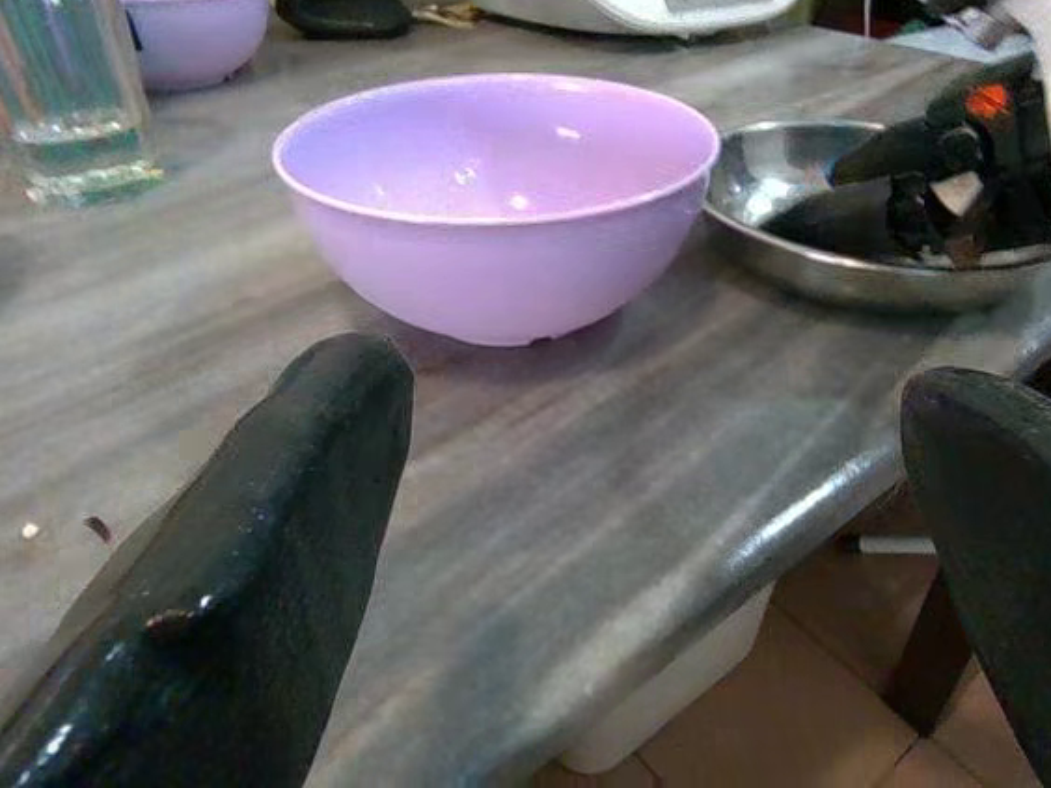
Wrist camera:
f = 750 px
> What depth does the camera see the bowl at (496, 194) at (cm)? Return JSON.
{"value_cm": 30.5}
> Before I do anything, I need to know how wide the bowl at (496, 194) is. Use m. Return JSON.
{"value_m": 0.116}
